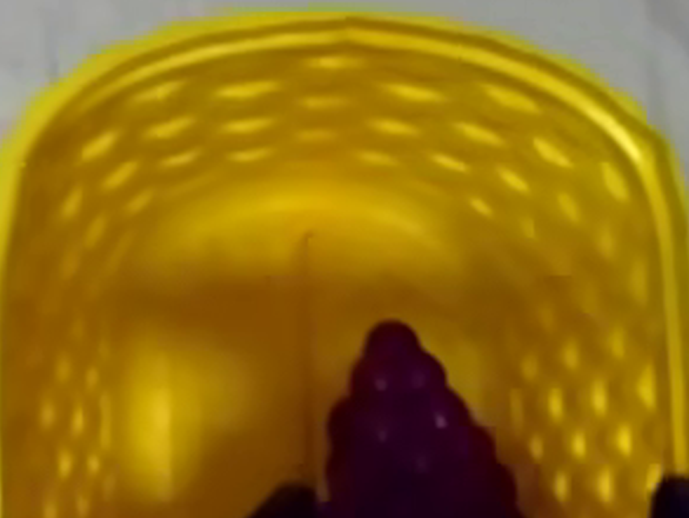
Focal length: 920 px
What is the Euclidean distance between the yellow basket at [130, 168] and pixel [19, 57]? 10.1cm
the depth at the yellow basket at [130, 168]? 26.4cm
For pixel [19, 57] and pixel [57, 163], whose distance to the camera is larger? pixel [19, 57]
Give the depth of pixel [631, 187] relative to the camera. 24.8cm
Please compute the straight-line distance between pixel [217, 95] and pixel [81, 293]. 7.1cm
